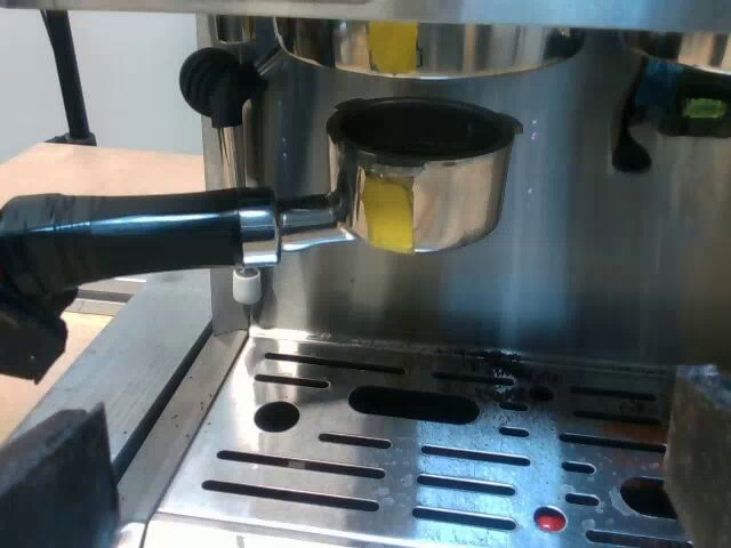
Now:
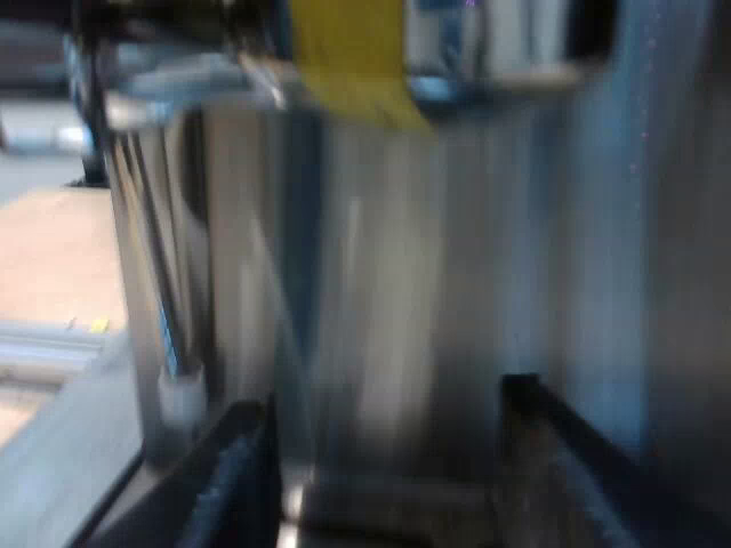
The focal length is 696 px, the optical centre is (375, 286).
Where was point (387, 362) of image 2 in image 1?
[376, 289]
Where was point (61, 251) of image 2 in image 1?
hidden
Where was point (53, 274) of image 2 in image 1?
hidden
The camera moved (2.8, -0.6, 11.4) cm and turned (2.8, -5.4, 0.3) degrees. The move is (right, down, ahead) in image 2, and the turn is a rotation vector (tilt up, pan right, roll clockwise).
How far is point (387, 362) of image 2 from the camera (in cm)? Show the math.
In image 1: (376, 289)
Lens distortion: small
Without the rotation = (376, 289) rotated by (-2.8, 5.4, -0.3) degrees = (442, 323)
Shift in x = 442 − 387 = 55 px
Pixels from centre = 442 − 375 = 67 px
Depth = (focal length × move right − pixels from centre × move ahead) ÷ shift = (696 × 2.8 − 67 × 11.4) ÷ 55 = (1948.8 − 763.8) ÷ 55 = 1185 ÷ 55 = 21.5 cm
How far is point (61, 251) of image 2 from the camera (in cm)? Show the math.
In image 1: hidden, so can't triangulate
Depth by eye ≈ 49.3 cm
